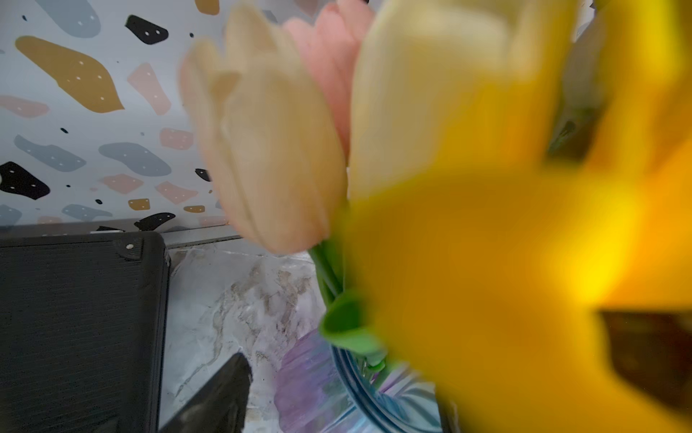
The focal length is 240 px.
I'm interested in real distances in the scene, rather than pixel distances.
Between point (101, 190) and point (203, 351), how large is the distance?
198 mm

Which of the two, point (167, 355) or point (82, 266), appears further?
point (167, 355)

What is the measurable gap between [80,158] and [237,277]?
193mm

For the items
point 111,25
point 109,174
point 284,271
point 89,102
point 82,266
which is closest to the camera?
point 111,25

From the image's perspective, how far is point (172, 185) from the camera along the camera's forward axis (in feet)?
0.968

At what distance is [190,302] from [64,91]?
0.216 m

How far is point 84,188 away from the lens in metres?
0.252

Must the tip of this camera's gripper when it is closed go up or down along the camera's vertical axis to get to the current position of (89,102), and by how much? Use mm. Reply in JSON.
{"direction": "up", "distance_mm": 147}

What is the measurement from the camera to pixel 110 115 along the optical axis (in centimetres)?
21.8

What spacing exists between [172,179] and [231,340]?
7.56 inches

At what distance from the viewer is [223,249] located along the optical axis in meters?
0.346

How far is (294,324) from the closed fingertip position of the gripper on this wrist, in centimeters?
23.9

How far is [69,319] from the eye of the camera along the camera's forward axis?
0.658 ft

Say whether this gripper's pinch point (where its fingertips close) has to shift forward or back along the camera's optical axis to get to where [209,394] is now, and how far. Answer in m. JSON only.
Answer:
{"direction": "back", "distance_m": 0.024}

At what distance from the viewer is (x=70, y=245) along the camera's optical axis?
0.762 ft

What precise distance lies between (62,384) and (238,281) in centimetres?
16.7

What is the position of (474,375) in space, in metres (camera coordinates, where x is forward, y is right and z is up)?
(0.073, 0.040, -0.043)

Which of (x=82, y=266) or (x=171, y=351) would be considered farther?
(x=171, y=351)

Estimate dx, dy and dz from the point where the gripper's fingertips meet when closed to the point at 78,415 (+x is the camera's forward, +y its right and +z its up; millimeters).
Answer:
(76, -189, -78)

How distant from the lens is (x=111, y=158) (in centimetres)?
24.3

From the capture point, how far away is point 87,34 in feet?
0.581

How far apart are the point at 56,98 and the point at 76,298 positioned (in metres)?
0.156

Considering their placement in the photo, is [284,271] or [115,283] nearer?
[115,283]

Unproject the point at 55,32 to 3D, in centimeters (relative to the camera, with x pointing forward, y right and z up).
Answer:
(16.9, -20.2, 12.6)

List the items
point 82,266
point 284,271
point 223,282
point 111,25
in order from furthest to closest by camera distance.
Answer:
point 284,271 > point 223,282 > point 82,266 > point 111,25

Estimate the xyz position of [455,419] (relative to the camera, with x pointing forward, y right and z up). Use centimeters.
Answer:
(7.7, 3.6, -5.9)

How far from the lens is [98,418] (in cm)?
17.4
